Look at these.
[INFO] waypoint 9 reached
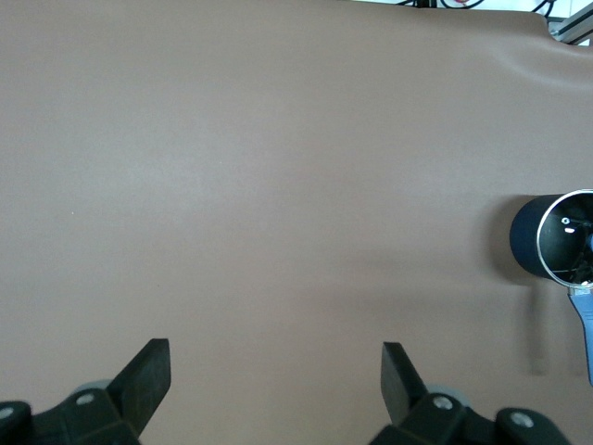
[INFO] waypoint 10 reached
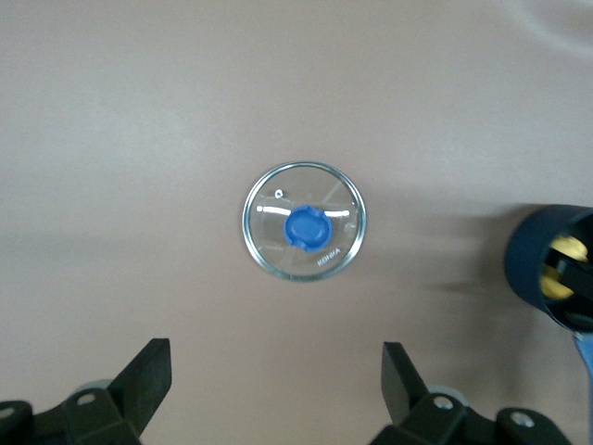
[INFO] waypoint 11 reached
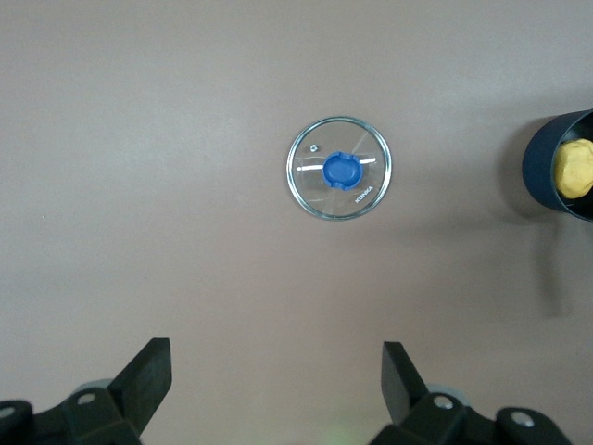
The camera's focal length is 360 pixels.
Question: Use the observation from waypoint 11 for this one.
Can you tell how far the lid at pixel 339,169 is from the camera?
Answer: 55.7 centimetres.

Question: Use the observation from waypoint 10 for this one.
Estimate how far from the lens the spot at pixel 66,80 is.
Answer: Around 46.5 centimetres.

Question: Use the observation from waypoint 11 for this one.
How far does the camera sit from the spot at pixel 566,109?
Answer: The spot at pixel 566,109 sits about 57.4 centimetres away.

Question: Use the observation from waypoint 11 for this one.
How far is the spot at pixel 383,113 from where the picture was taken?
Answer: Depth: 58.3 centimetres.

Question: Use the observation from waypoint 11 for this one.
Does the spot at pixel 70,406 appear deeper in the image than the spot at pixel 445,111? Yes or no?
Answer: no

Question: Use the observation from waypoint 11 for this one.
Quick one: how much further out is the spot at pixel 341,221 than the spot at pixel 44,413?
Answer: Approximately 51.3 centimetres.

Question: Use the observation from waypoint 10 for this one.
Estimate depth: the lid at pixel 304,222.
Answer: 45.3 centimetres from the camera.

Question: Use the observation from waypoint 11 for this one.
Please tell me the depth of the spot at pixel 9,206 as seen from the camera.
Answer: Estimated at 62.8 centimetres.

